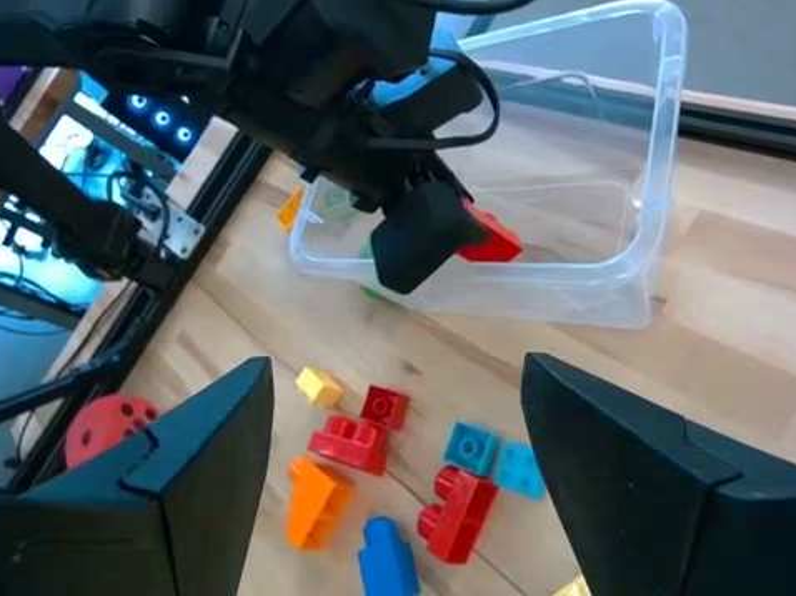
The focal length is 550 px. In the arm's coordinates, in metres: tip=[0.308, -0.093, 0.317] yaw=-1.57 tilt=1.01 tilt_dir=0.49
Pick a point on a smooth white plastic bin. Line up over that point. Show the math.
Smooth white plastic bin: at (568, 173)
Spot straight below the gripper: (678, 517)
Gap right in the image ~ -0.016 m
Gap up in the image ~ 0.280 m
Image right, in the arm's axes = (cos(yaw), sin(yaw)) = (cos(-1.57), sin(-1.57)) = (0.001, -1.000)
Image up, in the arm's axes = (-sin(yaw), cos(yaw)) = (1.000, 0.001)
Move = gap right * image right + gap up * image up = -0.016 * (0.001, -1.000) + 0.280 * (1.000, 0.001) = (0.280, 0.016) m
New position = tip + move = (0.308, -0.093) + (0.280, 0.016) = (0.588, -0.077) m
Distance to move = sqrt(0.280**2 + 0.016**2) = 0.280 m
Already lined up (within 0.02 m)? 0.280 >= 0.02, so no
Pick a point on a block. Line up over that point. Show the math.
Block: at (387, 560)
Spot straight below the gripper: (678, 517)
Gap right in the image ~ -0.195 m
Gap up in the image ~ -0.022 m
Image right, in the arm's axes = (cos(yaw), sin(yaw)) = (cos(-1.57), sin(-1.57)) = (0.001, -1.000)
Image up, in the arm's axes = (-sin(yaw), cos(yaw)) = (1.000, 0.001)
Move = gap right * image right + gap up * image up = -0.195 * (0.001, -1.000) + (-0.022) * (1.000, 0.001) = (-0.022, 0.195) m
New position = tip + move = (0.308, -0.093) + (-0.022, 0.195) = (0.286, 0.102) m
Distance to move = sqrt((-0.022)**2 + 0.195**2) = 0.196 m
Already lined up (within 0.02 m)? 0.196 >= 0.02, so no
